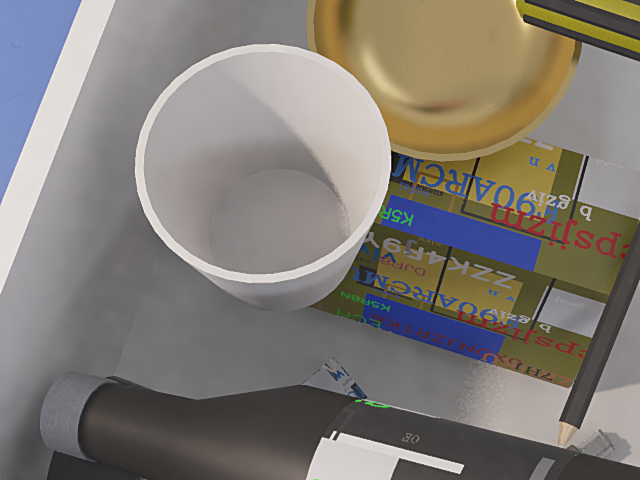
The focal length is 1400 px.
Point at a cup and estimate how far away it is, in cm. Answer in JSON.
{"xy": [265, 172], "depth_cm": 57.8}
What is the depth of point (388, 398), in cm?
66.7
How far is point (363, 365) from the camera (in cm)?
67.1
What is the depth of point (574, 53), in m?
0.580
